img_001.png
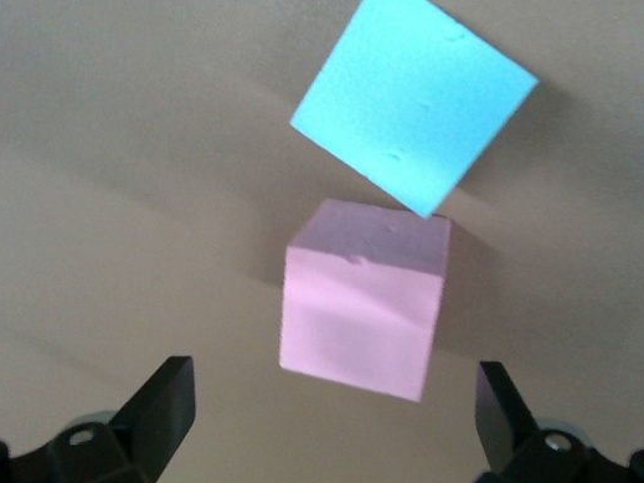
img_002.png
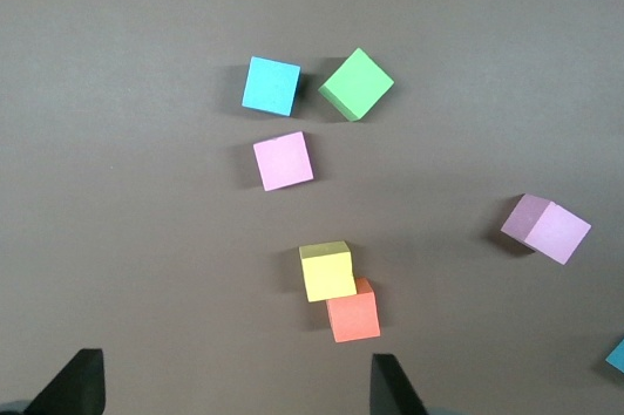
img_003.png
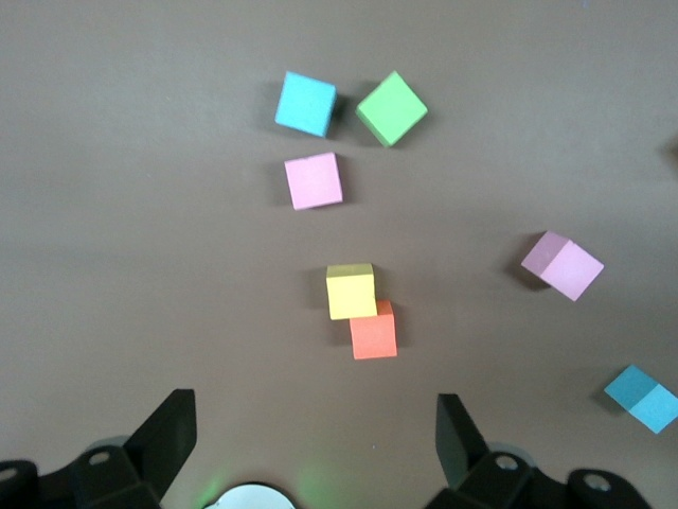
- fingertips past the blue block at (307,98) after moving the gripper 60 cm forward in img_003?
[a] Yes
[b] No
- [a]
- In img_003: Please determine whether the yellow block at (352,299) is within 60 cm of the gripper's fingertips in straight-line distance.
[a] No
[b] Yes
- [b]
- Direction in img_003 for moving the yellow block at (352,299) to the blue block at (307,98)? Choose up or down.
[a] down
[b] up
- [b]
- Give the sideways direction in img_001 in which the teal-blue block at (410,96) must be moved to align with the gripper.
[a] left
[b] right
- [a]
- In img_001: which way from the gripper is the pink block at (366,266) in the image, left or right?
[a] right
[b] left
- [a]
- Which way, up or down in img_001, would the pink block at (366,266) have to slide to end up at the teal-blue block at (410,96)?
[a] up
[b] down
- [a]
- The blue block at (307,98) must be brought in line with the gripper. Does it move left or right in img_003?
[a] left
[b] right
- [b]
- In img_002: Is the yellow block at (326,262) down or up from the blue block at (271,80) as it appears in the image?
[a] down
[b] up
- [a]
